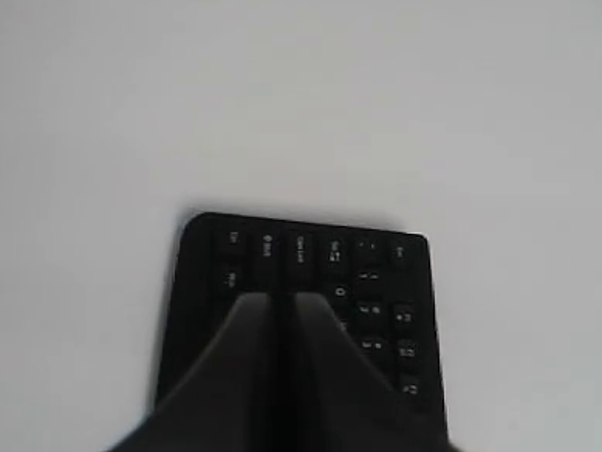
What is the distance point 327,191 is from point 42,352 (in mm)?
186

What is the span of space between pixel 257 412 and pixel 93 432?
0.313m

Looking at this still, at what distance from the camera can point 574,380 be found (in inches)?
17.65

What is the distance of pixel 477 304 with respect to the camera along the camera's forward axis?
0.454 m

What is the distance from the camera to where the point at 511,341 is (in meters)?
0.449

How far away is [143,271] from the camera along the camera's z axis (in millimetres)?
411

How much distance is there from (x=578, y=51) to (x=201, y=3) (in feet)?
0.922

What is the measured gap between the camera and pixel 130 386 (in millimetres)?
384

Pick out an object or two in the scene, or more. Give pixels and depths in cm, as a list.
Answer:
- keyboard [373, 285]: 41.9 cm

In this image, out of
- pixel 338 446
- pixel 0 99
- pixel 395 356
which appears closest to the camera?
pixel 338 446

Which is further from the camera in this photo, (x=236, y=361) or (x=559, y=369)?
(x=559, y=369)

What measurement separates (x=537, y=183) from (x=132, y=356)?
28.3 centimetres

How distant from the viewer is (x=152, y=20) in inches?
19.18

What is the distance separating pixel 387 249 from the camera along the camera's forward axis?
1.414 feet

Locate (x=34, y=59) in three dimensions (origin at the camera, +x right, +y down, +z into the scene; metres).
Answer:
(-0.161, -0.101, 0.453)

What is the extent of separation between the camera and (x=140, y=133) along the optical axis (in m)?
0.448

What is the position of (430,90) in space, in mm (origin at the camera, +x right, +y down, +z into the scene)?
(89, -92, 519)

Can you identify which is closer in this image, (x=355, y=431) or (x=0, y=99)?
(x=355, y=431)
